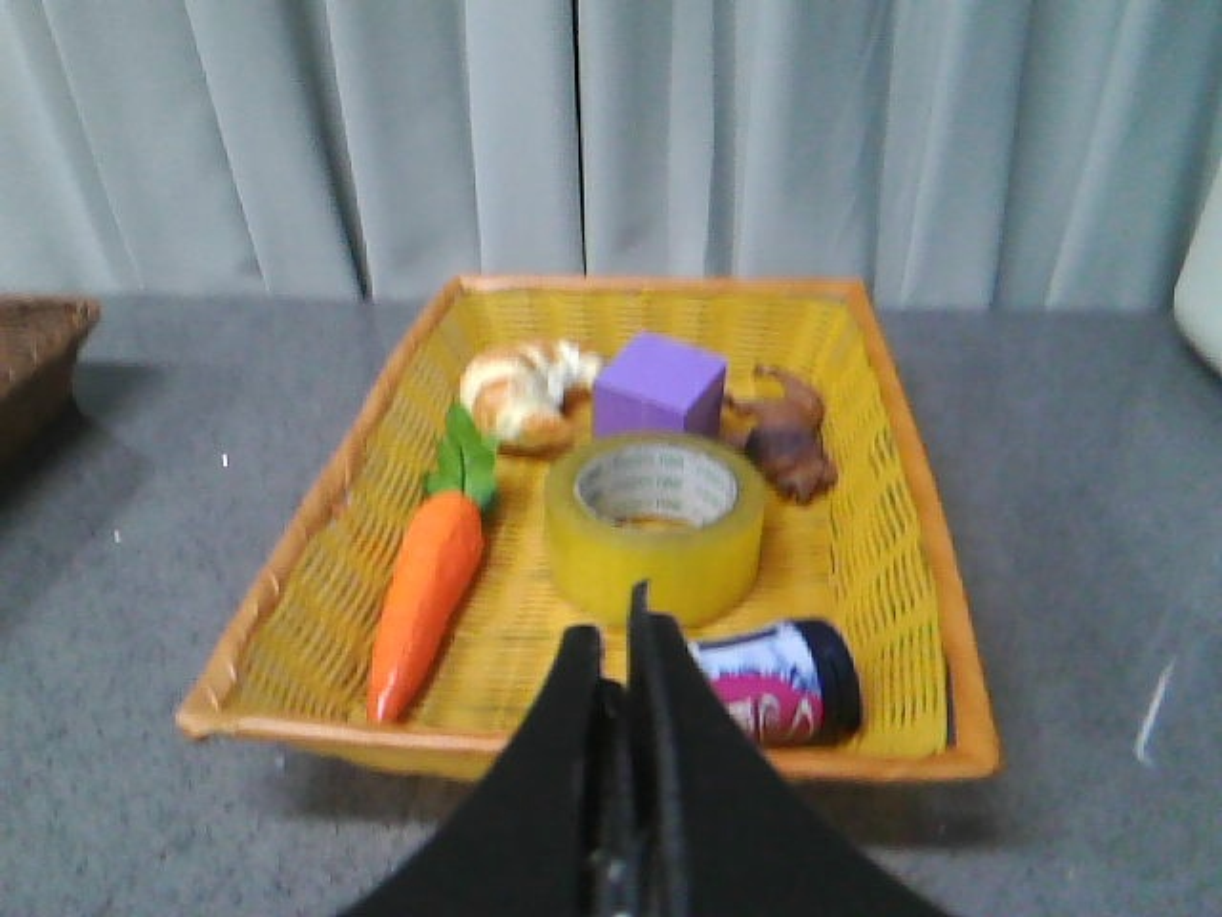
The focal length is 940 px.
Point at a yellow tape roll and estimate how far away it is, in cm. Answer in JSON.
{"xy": [697, 495], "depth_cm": 50.6}
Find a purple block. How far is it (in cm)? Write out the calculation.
Pixel: (663, 383)
Edge pixels: (594, 383), (722, 385)
Apparent span = sqrt((722 - 594)**2 + (385 - 383)**2) = 128 px
Actual span ~ 7.4 cm
Depth = focal length * actual span / apparent span = 940 * 7.4 / 128 = 54.3 cm
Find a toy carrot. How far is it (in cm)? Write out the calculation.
Pixel: (443, 539)
Edge pixels: (397, 556), (469, 582)
Apparent span = sqrt((469 - 397)**2 + (582 - 556)**2) = 77 px
Actual span ~ 3.7 cm
Depth = focal length * actual span / apparent span = 940 * 3.7 / 77 = 45.2 cm
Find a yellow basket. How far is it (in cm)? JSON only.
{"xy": [860, 558], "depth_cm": 46.5}
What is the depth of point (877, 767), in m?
0.32
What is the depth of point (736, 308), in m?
0.63
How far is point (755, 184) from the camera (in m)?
0.74
